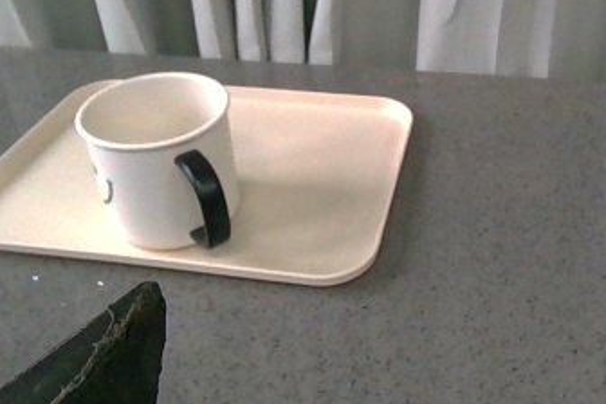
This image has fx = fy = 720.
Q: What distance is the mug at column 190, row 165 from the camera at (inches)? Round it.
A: approximately 17 inches
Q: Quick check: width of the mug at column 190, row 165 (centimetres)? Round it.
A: approximately 8 centimetres
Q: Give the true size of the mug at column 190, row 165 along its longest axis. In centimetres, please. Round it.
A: approximately 12 centimetres
